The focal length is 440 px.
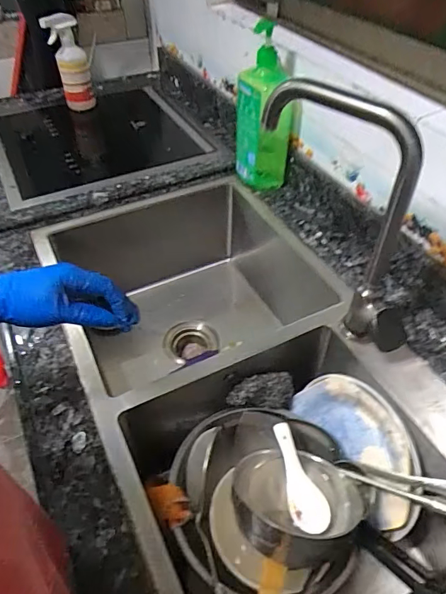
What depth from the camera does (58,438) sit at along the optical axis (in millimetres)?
513

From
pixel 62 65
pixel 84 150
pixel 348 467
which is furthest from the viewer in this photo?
pixel 84 150

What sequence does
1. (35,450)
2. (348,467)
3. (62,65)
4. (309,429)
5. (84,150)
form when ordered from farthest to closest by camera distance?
(84,150) → (62,65) → (309,429) → (348,467) → (35,450)

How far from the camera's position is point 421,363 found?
1.909ft

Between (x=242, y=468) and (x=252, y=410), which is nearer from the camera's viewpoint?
(x=242, y=468)

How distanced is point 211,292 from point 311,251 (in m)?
0.266

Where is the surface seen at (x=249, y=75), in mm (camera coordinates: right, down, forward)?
(44, -376, 738)

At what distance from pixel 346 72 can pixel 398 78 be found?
8.1 centimetres

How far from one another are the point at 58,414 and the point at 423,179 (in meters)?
0.572

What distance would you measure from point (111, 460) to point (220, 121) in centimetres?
78.0

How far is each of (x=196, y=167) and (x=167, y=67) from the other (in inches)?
18.01

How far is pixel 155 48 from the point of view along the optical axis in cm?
124.2

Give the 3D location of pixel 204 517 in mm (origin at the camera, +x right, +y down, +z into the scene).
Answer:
(-23, 273, 540)

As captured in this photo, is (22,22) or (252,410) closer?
(252,410)

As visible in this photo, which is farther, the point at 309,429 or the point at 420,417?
the point at 309,429

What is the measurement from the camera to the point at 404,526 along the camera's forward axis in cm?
52.9

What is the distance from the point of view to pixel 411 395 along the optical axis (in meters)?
0.562

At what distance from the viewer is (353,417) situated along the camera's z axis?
1.959ft

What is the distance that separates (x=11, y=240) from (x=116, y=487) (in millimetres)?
473

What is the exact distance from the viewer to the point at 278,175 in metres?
0.842

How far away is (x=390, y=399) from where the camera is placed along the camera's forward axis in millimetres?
545

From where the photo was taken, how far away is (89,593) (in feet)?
1.343

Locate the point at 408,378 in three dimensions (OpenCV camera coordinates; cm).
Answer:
(24.6, 10.8, 57.7)
